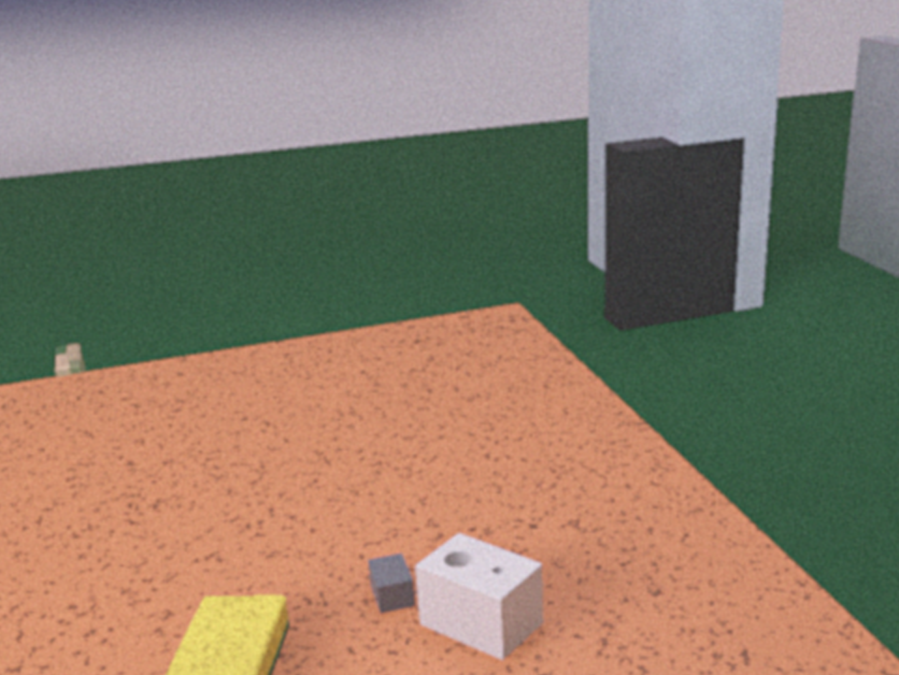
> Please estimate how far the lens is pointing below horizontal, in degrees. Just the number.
22
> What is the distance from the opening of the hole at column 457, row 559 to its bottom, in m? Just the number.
0.012
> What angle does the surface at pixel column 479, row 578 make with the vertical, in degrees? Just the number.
89
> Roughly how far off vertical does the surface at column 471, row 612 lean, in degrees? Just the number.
0
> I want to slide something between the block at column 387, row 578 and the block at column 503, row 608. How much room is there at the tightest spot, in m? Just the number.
0.017
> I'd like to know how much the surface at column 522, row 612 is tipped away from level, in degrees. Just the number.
90
